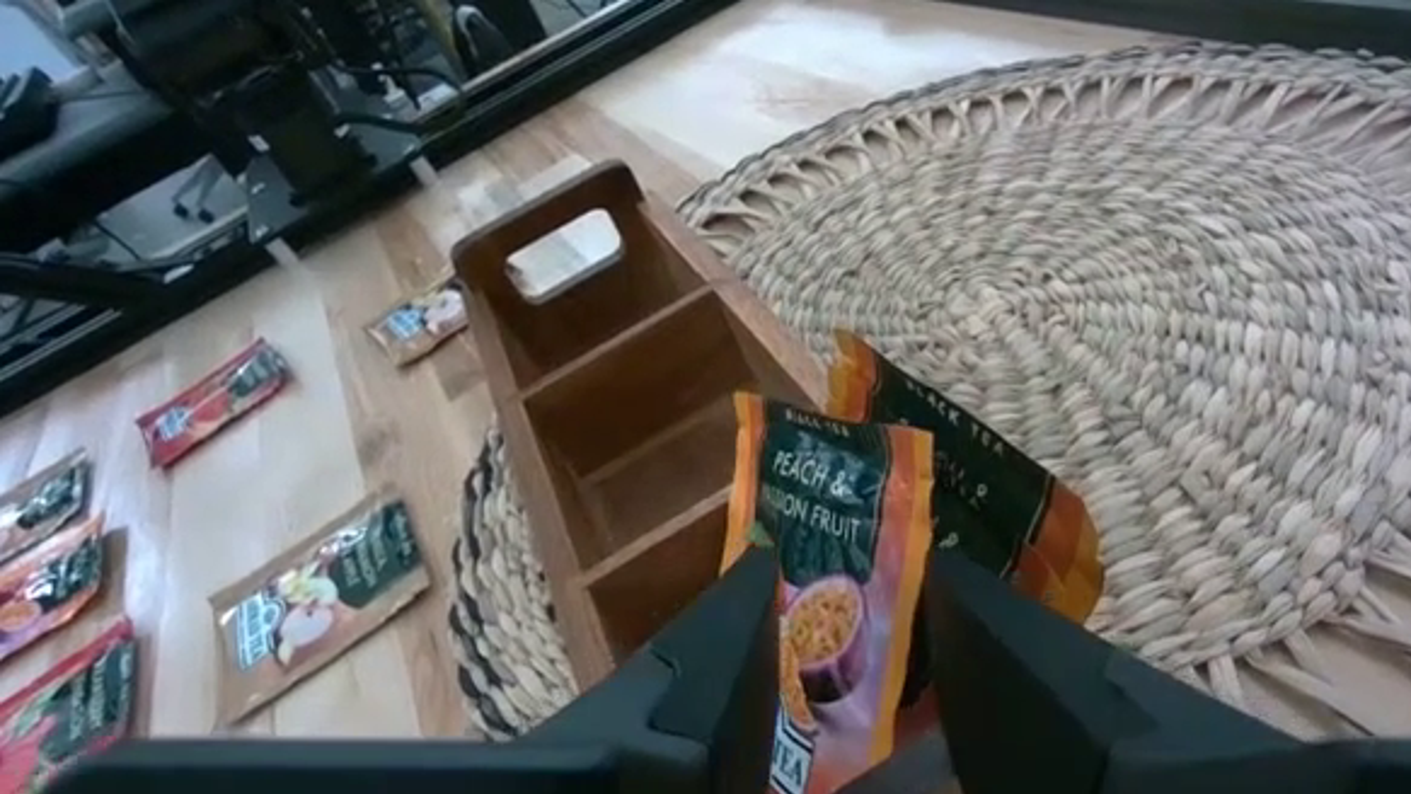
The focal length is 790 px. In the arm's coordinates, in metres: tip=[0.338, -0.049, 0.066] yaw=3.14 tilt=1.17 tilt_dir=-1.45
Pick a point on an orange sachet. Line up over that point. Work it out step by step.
Orange sachet: at (824, 582)
Where the gripper would land: (868, 615)
Offset right in the image ≈ -0.007 m
Offset up in the image ≈ 0.009 m
Image right, in the arm's axes = (cos(yaw), sin(yaw)) = (cos(3.14), sin(3.14)) = (-1.000, 0.002)
Image up, in the arm's axes = (-sin(yaw), cos(yaw)) = (-0.002, -1.000)
Move = offset right × image right + offset up × image up = -0.007 × (-1.000, 0.002) + 0.009 × (-0.002, -1.000) = (0.007, -0.009) m
Goal = tip + move = (0.338, -0.049) + (0.007, -0.009) = (0.345, -0.058) m
Distance to move = √(0.007² + (-0.009)²) = 0.011 m
Lined up before moving (within 0.02 m)? 0.011 < 0.02, so yes
